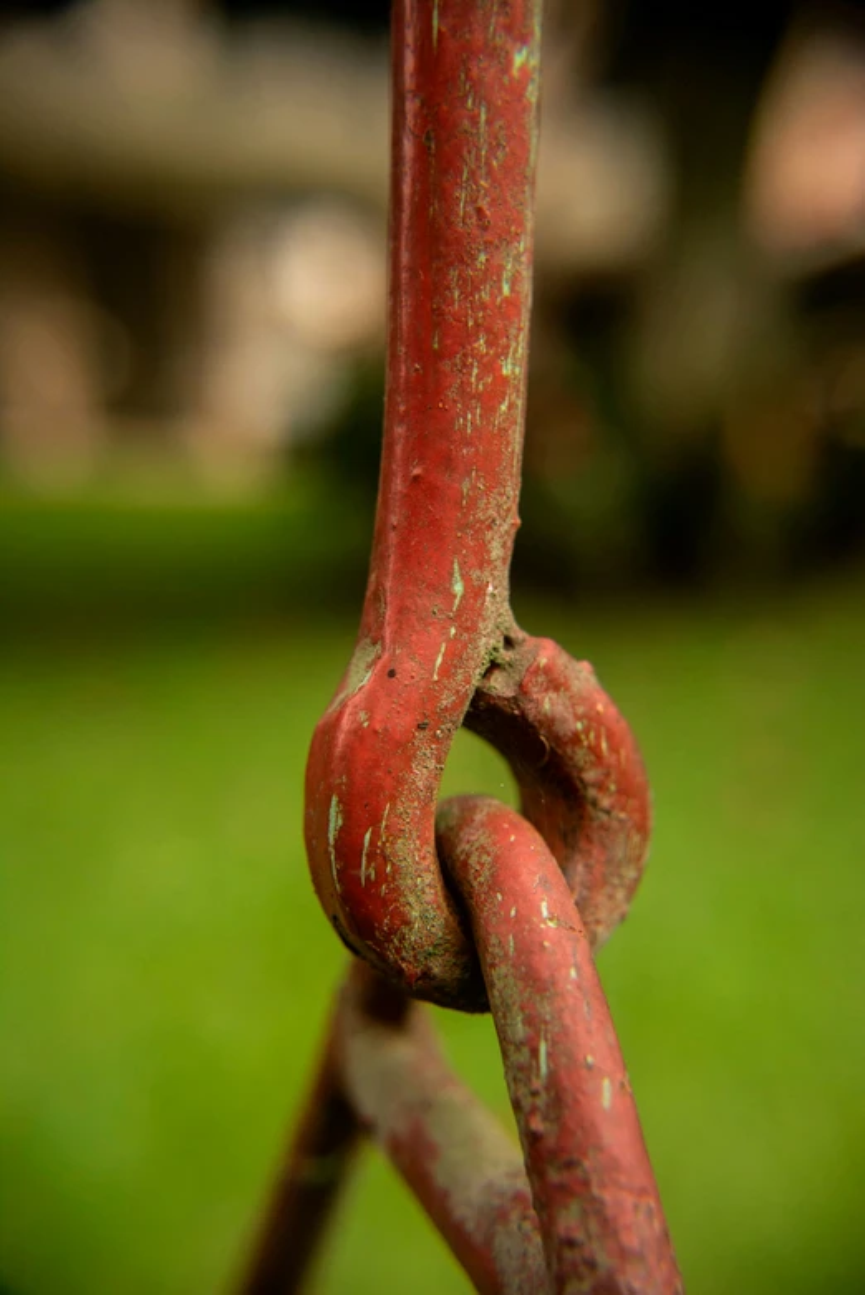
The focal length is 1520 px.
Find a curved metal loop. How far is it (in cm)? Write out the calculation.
Location: (403, 812)
Edges: (320, 895), (625, 726)
Size in the image = sqrt((625 - 320)^2 + (895 - 726)^2) = 349 px
Physical size ≈ 4.6 cm
Distance = focal length * physical size / size in the image = 1520 * 4.6 / 349 = 20.0 cm
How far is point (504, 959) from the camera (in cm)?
18.6
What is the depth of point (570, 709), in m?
0.20
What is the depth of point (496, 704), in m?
0.20
